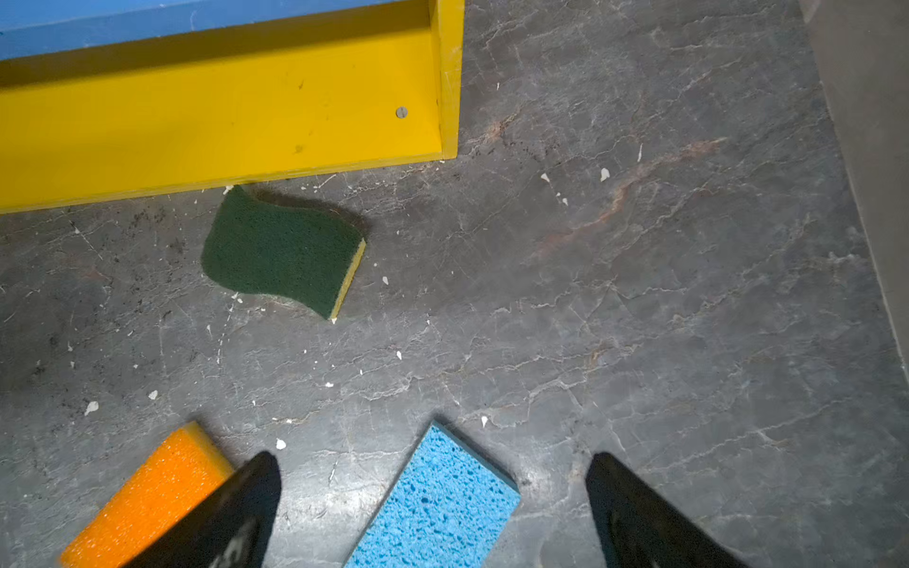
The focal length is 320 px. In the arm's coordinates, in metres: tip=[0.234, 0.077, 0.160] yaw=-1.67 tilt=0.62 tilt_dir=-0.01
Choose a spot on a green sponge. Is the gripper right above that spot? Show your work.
Green sponge: pixel (285, 251)
Where the gripper would land: (443, 385)
Gap right in the picture ~ -0.117 m
Gap up in the picture ~ 0.094 m
Picture right, in the arm's axes = (cos(yaw), sin(yaw)) = (cos(-1.67), sin(-1.67)) = (-0.099, -0.995)
Picture up, in the arm's axes = (-sin(yaw), cos(yaw)) = (0.995, -0.099)
Move = gap right * picture right + gap up * picture up = -0.117 * (-0.099, -0.995) + 0.094 * (0.995, -0.099) = (0.105, 0.107) m
Goal = tip + move = (0.234, 0.077) + (0.105, 0.107) = (0.339, 0.184) m
Distance to move = sqrt(0.105**2 + 0.107**2) = 0.150 m
Lined up (within 0.02 m)? 0.150 >= 0.02, so no
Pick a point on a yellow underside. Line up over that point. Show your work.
Yellow underside: pixel (358, 257)
Where the gripper would land: (443, 385)
Gap right in the picture ~ -0.067 m
Gap up in the picture ~ 0.093 m
Picture right, in the arm's axes = (cos(yaw), sin(yaw)) = (cos(-1.67), sin(-1.67)) = (-0.099, -0.995)
Picture up, in the arm's axes = (-sin(yaw), cos(yaw)) = (0.995, -0.099)
Move = gap right * picture right + gap up * picture up = -0.067 * (-0.099, -0.995) + 0.093 * (0.995, -0.099) = (0.099, 0.057) m
Goal = tip + move = (0.234, 0.077) + (0.099, 0.057) = (0.333, 0.134) m
Distance to move = sqrt(0.099**2 + 0.057**2) = 0.114 m
Lined up before moving (within 0.02 m)? 0.114 >= 0.02, so no
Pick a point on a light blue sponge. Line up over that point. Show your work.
Light blue sponge: pixel (452, 500)
Where the gripper would land: (443, 385)
Gap right in the picture ~ 0.006 m
Gap up in the picture ~ -0.070 m
Picture right, in the arm's axes = (cos(yaw), sin(yaw)) = (cos(-1.67), sin(-1.67)) = (-0.099, -0.995)
Picture up, in the arm's axes = (-sin(yaw), cos(yaw)) = (0.995, -0.099)
Move = gap right * picture right + gap up * picture up = 0.006 * (-0.099, -0.995) + (-0.070) * (0.995, -0.099) = (-0.070, 0.001) m
Goal = tip + move = (0.234, 0.077) + (-0.070, 0.001) = (0.164, 0.078) m
Distance to move = sqrt((-0.070)**2 + 0.001**2) = 0.070 m
Lined up before moving (within 0.02 m)? 0.070 >= 0.02, so no
